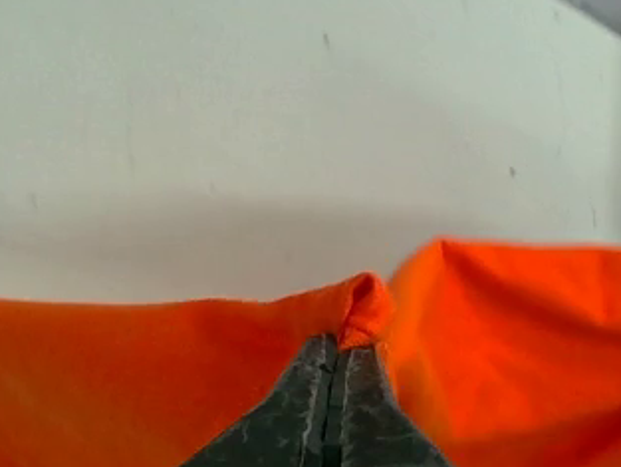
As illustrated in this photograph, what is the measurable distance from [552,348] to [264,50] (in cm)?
30.2

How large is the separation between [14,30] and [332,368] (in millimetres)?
414

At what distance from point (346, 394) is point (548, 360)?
312 mm

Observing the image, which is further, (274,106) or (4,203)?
(274,106)

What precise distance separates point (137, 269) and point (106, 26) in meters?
0.156

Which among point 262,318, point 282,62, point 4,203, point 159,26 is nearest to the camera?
point 262,318

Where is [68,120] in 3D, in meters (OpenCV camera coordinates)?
(-0.143, -0.067, 0.477)

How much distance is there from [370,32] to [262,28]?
0.335 feet

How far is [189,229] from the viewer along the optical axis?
1.645ft

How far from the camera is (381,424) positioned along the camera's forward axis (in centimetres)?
9.9

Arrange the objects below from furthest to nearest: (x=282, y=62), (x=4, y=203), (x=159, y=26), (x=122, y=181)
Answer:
(x=282, y=62) → (x=159, y=26) → (x=122, y=181) → (x=4, y=203)

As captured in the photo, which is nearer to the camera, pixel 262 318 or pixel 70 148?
pixel 262 318

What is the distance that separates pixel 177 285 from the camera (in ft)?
1.598

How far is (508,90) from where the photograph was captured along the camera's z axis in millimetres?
710

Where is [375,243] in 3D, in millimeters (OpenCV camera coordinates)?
(49, 8, 579)

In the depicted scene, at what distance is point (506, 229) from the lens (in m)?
0.661

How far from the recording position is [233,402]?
18.9 centimetres

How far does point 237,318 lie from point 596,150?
649mm

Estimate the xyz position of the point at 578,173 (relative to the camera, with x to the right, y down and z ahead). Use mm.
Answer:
(258, -57, 734)

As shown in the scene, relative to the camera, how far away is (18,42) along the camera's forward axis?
47.4cm

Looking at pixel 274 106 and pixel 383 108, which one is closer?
pixel 274 106

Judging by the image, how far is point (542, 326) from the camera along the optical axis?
1.304 feet

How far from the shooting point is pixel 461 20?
69.8 cm
